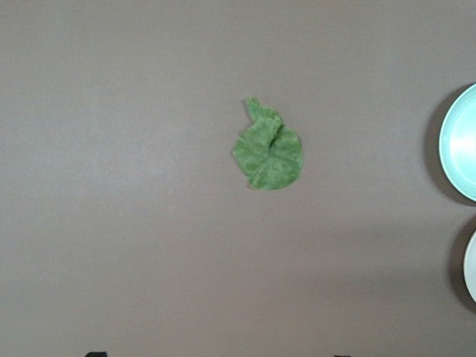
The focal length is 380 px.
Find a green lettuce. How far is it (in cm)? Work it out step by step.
Location: (267, 151)
Edges: (259, 189), (278, 115)
Span in pixels = √((278 - 259)² + (189 - 115)²) = 76 px
Actual span ≈ 11.8 cm
Depth = focal length · actual span / span in pixels = 380 · 11.8 / 76 = 59.0 cm
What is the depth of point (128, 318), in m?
0.649
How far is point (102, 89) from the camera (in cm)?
60.3
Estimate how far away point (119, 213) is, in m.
0.627
